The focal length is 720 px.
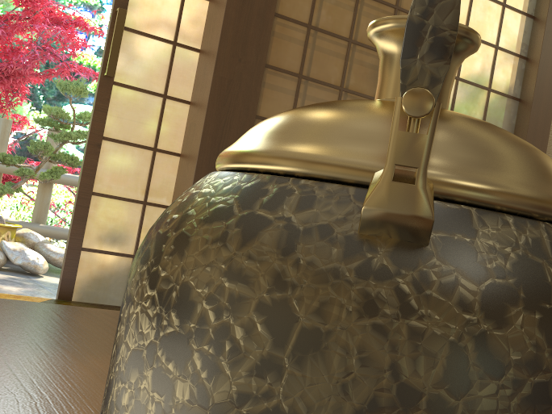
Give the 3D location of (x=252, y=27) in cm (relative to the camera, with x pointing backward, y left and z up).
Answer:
(-325, 11, 82)

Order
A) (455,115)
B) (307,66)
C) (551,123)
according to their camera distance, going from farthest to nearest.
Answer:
(551,123) → (307,66) → (455,115)

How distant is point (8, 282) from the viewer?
12.9 feet

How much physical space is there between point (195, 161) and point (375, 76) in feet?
3.81

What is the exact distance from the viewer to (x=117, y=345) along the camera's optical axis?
8.6 inches

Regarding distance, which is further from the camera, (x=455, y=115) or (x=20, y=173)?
(x=20, y=173)

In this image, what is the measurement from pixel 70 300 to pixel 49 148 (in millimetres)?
1906

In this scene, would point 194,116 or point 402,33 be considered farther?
point 194,116

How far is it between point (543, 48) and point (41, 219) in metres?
3.76

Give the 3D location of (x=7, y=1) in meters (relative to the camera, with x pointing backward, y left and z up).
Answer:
(-8.67, 3.34, 2.57)

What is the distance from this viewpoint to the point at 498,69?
166 inches

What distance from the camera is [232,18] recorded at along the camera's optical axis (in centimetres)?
319

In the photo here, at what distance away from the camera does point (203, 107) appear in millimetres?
3185

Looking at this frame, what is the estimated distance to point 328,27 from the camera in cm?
358

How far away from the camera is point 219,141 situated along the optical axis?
126 inches

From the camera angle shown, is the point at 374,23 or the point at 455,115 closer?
the point at 455,115

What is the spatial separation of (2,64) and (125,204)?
3.15 m

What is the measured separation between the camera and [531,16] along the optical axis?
433cm

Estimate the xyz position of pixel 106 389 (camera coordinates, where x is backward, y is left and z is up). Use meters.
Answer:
(-0.22, 0.05, -0.06)

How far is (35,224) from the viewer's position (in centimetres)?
543

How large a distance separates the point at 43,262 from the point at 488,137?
4502 millimetres

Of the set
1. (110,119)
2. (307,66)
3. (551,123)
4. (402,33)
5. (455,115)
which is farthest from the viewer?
(551,123)

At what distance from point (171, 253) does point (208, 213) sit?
2 centimetres
